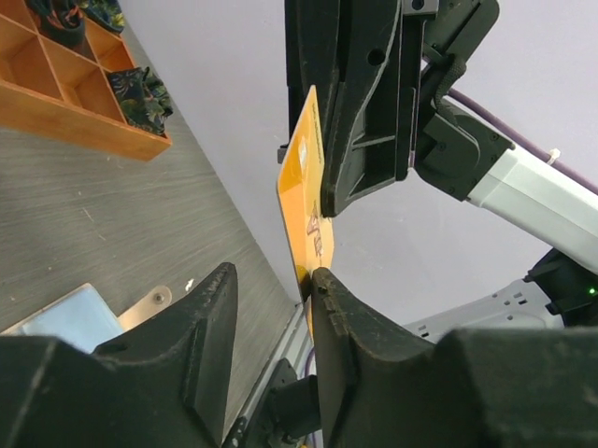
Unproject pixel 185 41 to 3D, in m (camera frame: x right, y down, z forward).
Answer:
(-0.213, -0.342, 0.744)

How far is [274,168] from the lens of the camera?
0.751m

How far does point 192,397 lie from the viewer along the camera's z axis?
0.201 feet

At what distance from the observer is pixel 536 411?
0.031m

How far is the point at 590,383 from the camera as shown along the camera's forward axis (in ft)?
0.108

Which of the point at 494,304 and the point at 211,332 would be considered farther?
the point at 494,304

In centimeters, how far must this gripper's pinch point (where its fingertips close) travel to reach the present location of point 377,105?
11.3

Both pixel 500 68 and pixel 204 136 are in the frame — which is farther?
pixel 204 136

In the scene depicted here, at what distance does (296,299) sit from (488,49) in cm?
53.2

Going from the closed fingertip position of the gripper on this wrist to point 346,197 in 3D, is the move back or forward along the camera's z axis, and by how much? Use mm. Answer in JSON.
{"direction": "forward", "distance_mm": 26}

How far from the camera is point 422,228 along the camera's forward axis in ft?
2.403

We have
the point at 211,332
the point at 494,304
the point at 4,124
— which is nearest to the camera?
the point at 211,332

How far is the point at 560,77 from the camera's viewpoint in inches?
24.57

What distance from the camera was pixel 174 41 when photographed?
2.454 feet

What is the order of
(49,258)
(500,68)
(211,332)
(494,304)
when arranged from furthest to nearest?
(500,68) > (494,304) > (49,258) > (211,332)

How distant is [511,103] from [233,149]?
47.3cm

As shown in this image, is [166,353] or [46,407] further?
[166,353]

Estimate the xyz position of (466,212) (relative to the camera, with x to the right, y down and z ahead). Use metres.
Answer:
(0.290, -0.020, 0.715)

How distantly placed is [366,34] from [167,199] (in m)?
0.419

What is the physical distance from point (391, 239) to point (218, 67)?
44.9cm

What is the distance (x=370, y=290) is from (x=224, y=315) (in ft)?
2.295

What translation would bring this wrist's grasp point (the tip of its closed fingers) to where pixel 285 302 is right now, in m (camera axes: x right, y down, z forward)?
(-0.016, 0.125, 0.586)

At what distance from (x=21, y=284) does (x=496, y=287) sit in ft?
2.333

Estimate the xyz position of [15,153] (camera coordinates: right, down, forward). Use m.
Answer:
(-0.252, -0.063, 0.344)

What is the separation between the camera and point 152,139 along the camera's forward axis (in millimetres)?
492

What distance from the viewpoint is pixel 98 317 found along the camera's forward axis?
32.1cm

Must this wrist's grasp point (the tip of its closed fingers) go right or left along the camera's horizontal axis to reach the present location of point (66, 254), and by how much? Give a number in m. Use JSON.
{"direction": "left", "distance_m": 0.193}
